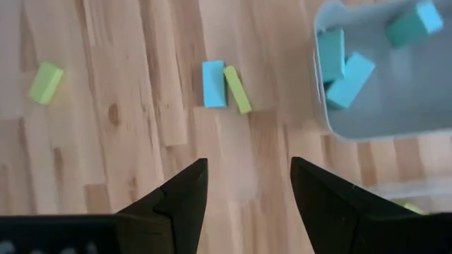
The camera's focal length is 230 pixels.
**Question:** If the arm jogs its gripper a bit to the right in the camera image, does that move it toward or away from the blue block at x=342, y=91?
A) toward
B) away from
**Answer:** A

**Question:** Which is nearer the right edge of the frame, the blue block at x=342, y=91 or the yellow-green block at x=234, y=82?
A) the blue block
B) the yellow-green block
**Answer:** A

